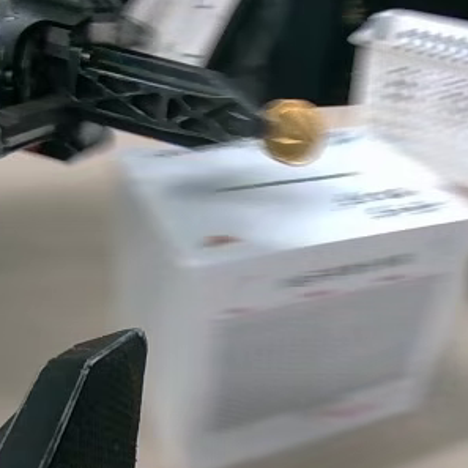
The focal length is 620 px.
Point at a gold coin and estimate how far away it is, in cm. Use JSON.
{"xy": [293, 133], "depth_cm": 25.8}
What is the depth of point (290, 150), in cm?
26.6
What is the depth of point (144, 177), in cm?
32.0
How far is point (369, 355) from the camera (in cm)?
33.9
